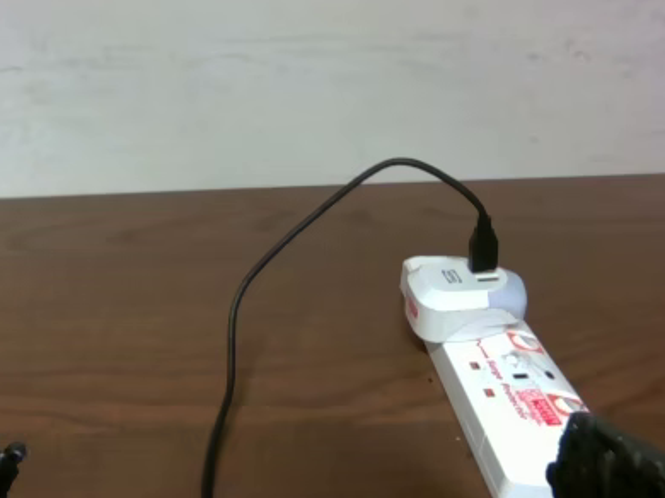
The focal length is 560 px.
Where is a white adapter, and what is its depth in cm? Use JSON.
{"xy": [514, 396], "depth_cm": 29.9}
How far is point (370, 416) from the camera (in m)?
0.326
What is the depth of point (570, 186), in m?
0.597
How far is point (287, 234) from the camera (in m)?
0.523
